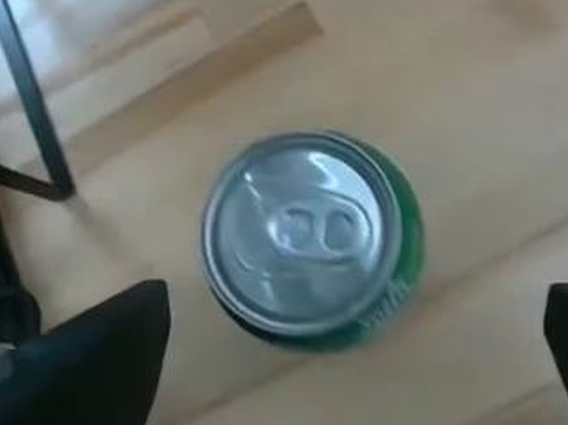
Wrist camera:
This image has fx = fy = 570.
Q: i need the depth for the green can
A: 0.148 m
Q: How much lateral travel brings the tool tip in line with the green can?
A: 0.009 m to the left
